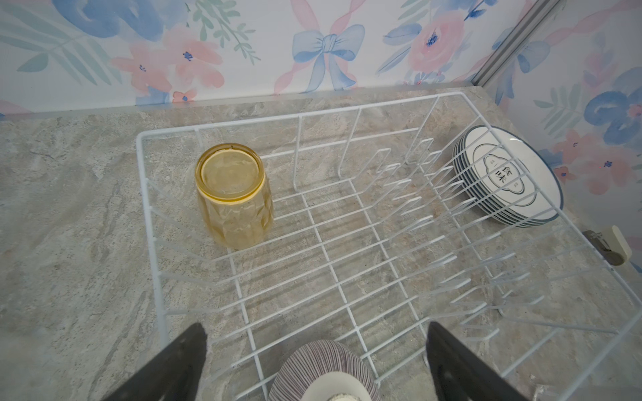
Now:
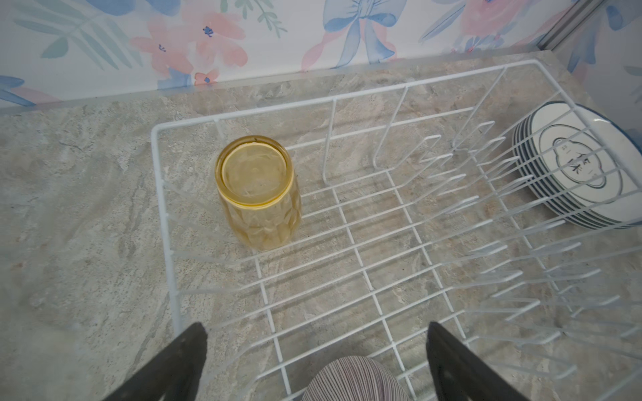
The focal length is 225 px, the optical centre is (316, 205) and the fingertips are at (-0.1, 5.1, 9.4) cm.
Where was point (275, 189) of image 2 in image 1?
[250, 187]
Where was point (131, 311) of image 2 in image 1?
[102, 313]
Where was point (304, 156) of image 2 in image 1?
[277, 167]
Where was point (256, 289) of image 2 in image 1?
[231, 286]
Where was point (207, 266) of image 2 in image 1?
[182, 267]
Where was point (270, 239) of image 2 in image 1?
[244, 237]
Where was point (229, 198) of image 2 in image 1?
[208, 195]
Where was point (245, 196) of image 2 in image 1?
[222, 194]
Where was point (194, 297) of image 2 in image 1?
[169, 297]
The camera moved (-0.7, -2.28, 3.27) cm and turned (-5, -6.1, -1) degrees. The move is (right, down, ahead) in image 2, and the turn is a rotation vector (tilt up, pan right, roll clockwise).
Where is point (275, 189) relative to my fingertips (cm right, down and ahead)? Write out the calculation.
Same point in image 1: (250, 187)
Lens distortion: small
Without the rotation = (250, 187) rotated by (5, 6.1, 1) degrees = (275, 167)
Parallax in y = 167 − 189 = -22 px
Pixels from centre = 167 − 205 = -38 px
Depth = (focal length × move down − pixels from centre × move ahead) / parallax = (225 × (-2.28) − (-38) × 3.27) / (-22) = (-513 − (-124.26)) / (-22) = -388.74 / (-22) = 17.7 cm
Right of the camera = (x − centre x) × depth / focal length = (275 − 316) × 17.7 / 225 = -3.2 cm
Down from the camera = (y − centre y) × depth / focal length = (189 − 205) × 17.7 / 225 = -1.3 cm
Offset = (right, down, depth) − fingertips = (-3.2, -1.3, 17.7) − (-0.1, 5.1, 9.4) = (-3.1, -6.4, 8.3) cm
If I closed now, would that point be between the fingertips? no
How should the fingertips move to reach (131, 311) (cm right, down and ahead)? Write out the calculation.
Same point in image 1: (102, 313)
Lens distortion: small
Without the rotation = (102, 313) rotated by (5, 6.1, 1) degrees = (148, 279)
Parallax in y = 279 − 311 = -32 px
Pixels from centre = 279 − 205 = 74 px
Depth = (focal length × move down − pixels from centre × move ahead) / parallax = (225 × (-2.28) − 74 × 3.27) / (-32) = (-513 − 241.98) / (-32) = -754.98 / (-32) = 23.6 cm
Right of the camera ≈ -19.4 cm
Down from the camera ≈ 10.4 cm
Offset = (right, down, depth) − fingertips = (-19.4, 10.4, 23.6) − (-0.1, 5.1, 9.4) = (-19.3, 5.3, 14.2) cm
If I closed now, would that point be between the fingertips? no
